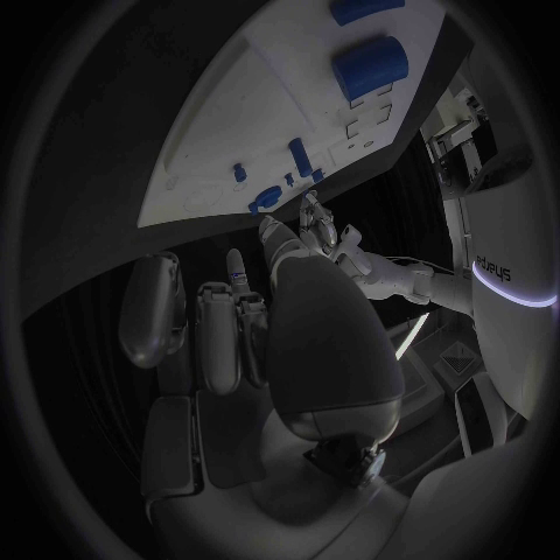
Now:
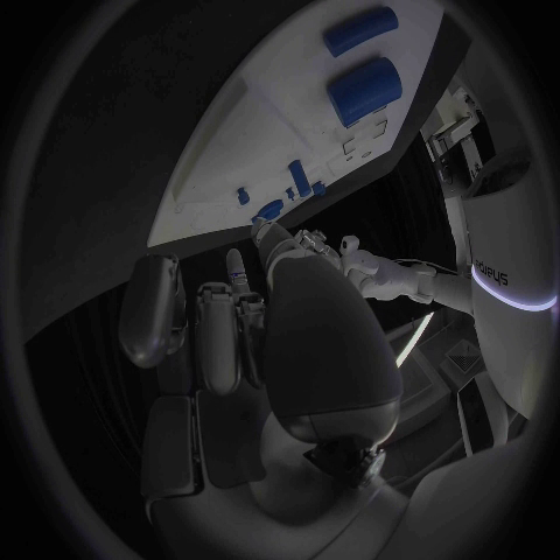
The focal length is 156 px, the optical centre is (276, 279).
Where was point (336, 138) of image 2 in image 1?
[339, 121]
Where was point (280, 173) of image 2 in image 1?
[280, 151]
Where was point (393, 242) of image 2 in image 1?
[391, 241]
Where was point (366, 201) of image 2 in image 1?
[365, 198]
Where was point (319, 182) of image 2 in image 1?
[319, 170]
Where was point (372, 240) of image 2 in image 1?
[370, 239]
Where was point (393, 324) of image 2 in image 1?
[389, 324]
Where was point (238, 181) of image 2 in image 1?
[235, 155]
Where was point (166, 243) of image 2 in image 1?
[157, 224]
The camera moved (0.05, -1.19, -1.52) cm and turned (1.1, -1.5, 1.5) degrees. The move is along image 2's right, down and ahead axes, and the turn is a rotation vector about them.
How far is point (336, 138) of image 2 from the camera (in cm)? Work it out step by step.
Same point in image 1: (339, 121)
Lens distortion: too large to triangulate
Depth ≈ 17.9 cm
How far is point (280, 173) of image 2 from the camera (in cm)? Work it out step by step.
Same point in image 1: (280, 151)
Lens distortion: too large to triangulate
Depth ≈ 18.8 cm
